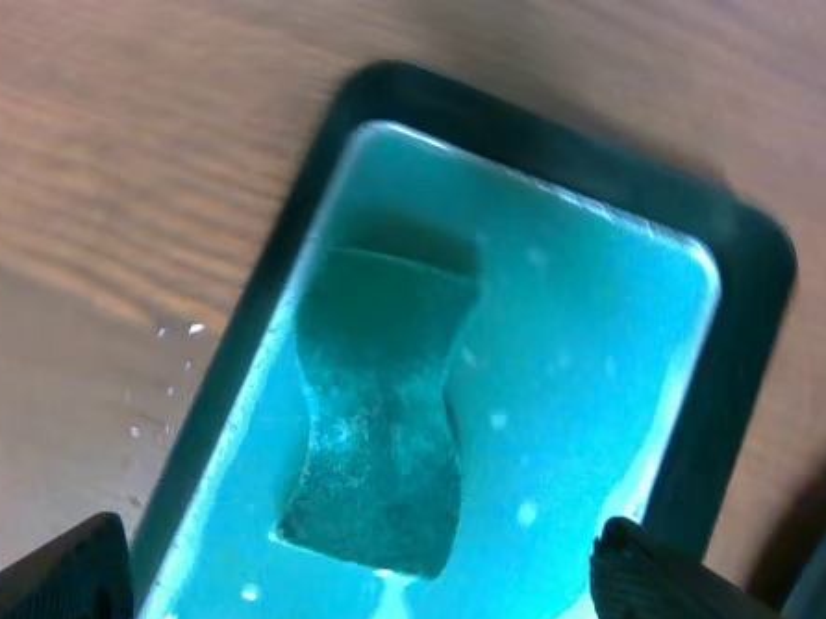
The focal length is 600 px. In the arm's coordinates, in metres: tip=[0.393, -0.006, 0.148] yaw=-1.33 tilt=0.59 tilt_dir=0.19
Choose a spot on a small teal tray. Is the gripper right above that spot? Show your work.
Small teal tray: at (654, 295)
Where the gripper would land: (347, 472)
Gap right in the picture ≈ 0.131 m
Gap up in the picture ≈ 0.073 m
Picture right, in the arm's axes = (cos(yaw), sin(yaw)) = (cos(-1.33), sin(-1.33)) = (0.238, -0.971)
Picture up, in the arm's axes = (-sin(yaw), cos(yaw)) = (0.971, 0.238)
Move = gap right × picture right + gap up × picture up = 0.131 × (0.238, -0.971) + 0.073 × (0.971, 0.238) = (0.102, -0.110) m
Goal = tip + move = (0.393, -0.006) + (0.102, -0.110) = (0.495, -0.116) m
Distance to move = √(0.102² + (-0.110)²) = 0.150 m
Lined up (within 0.02 m)? 0.150 ≥ 0.02, so no
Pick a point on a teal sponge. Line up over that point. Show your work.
Teal sponge: at (380, 436)
Where the gripper would land: (347, 472)
Gap right in the picture ≈ 0.012 m
Gap up in the picture ≈ 0.012 m
Picture right, in the arm's axes = (cos(yaw), sin(yaw)) = (cos(-1.33), sin(-1.33)) = (0.238, -0.971)
Picture up, in the arm's axes = (-sin(yaw), cos(yaw)) = (0.971, 0.238)
Move = gap right × picture right + gap up × picture up = 0.012 × (0.238, -0.971) + 0.012 × (0.971, 0.238) = (0.015, -0.009) m
Goal = tip + move = (0.393, -0.006) + (0.015, -0.009) = (0.408, -0.015) m
Distance to move = √(0.015² + (-0.009)²) = 0.017 m
Lined up to begin with (within 0.02 m)? 0.017 < 0.02, so yes
